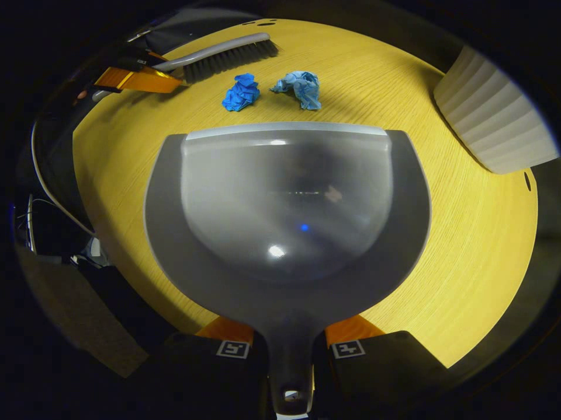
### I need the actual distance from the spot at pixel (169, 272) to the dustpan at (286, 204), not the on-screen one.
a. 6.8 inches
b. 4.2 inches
b.

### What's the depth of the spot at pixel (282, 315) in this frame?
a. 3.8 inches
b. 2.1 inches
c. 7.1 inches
a.

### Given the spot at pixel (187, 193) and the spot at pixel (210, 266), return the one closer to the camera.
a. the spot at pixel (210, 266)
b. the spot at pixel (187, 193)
a.

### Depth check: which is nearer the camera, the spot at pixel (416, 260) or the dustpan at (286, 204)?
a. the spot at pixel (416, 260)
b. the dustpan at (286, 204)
a.

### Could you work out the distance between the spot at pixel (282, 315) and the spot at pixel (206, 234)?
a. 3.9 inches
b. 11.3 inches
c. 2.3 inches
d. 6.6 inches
a.

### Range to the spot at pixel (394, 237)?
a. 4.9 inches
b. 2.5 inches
a.

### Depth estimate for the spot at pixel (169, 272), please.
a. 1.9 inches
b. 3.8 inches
b.

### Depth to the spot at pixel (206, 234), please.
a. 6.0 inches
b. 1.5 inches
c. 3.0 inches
a.

